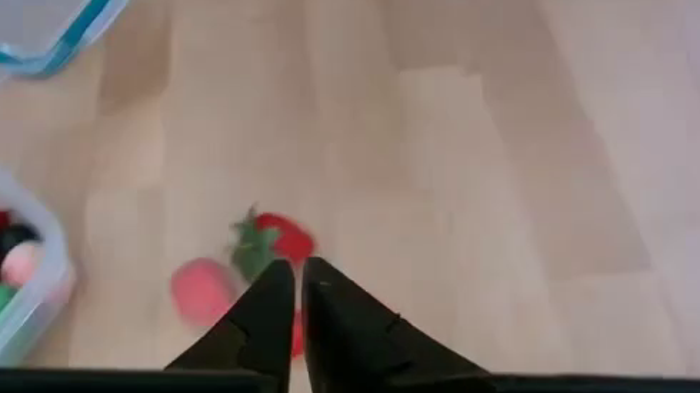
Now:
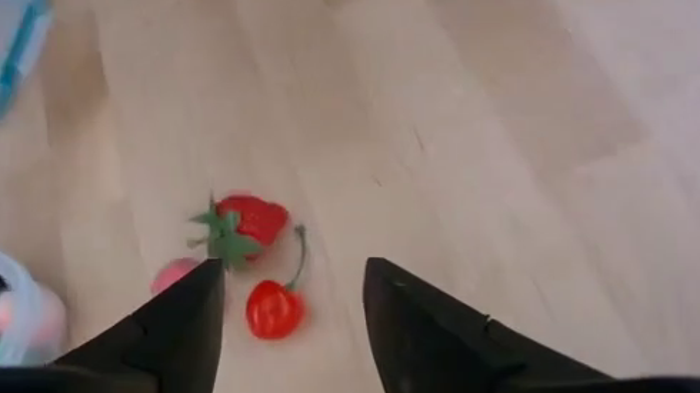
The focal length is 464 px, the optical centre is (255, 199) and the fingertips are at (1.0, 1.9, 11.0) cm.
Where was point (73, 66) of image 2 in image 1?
[142, 46]
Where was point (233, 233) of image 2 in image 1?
[267, 249]
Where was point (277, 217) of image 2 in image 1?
[306, 244]
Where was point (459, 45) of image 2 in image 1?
[504, 138]
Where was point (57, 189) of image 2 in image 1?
[95, 157]
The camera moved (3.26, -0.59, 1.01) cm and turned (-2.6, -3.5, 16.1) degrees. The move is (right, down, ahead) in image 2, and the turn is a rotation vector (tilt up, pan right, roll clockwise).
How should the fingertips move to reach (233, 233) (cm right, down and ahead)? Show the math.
Match in image 1: (267, 249)
Lens distortion: small
Without the rotation = (267, 249) rotated by (2.6, 3.5, -16.1) degrees = (305, 219)
Shift in x = 305 − 233 = 72 px
Pixels from centre = 305 − 255 = 50 px
Depth = (focal length × move right − pixels from centre × move ahead) ÷ shift = (464 × 3.26 − 50 × 1.01) ÷ 72 = (1512.64 − 50.5) ÷ 72 = 1462.14 ÷ 72 = 20.3 cm
Right of the camera = (x − centre x) × depth ÷ focal length = (233 − 255) × 20.3 ÷ 464 = -1.0 cm
Down from the camera = (y − centre y) × depth ÷ focal length = (233 − 199) × 20.3 ÷ 464 = 1.5 cm
From the fingertips = (right, down, depth) − fingertips = (-1.0, 1.5, 20.3) − (1.0, 1.9, 11.0) = (-2.0, -0.4, 9.3) cm
Between the fingers? no
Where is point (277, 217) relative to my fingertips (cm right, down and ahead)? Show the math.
Match in image 1: (306, 244)
Lens distortion: small
Without the rotation = (306, 244) rotated by (2.6, 3.5, -16.1) degrees = (342, 203)
Shift in x = 342 − 277 = 65 px
Pixels from centre = 342 − 255 = 87 px
Depth = (focal length × move right − pixels from centre × move ahead) ÷ shift = (464 × 3.26 − 87 × 1.01) ÷ 65 = (1512.64 − 87.87) ÷ 65 = 1424.77 ÷ 65 = 21.9 cm
Right of the camera = (x − centre x) × depth ÷ focal length = (277 − 255) × 21.9 ÷ 464 = 1.0 cm
Down from the camera = (y − centre y) × depth ÷ focal length = (217 − 199) × 21.9 ÷ 464 = 0.8 cm
From the fingertips = (right, down, depth) − fingertips = (1.0, 0.8, 21.9) − (1.0, 1.9, 11.0) = (0.0, -1.1, 10.9) cm
Between the fingers? no
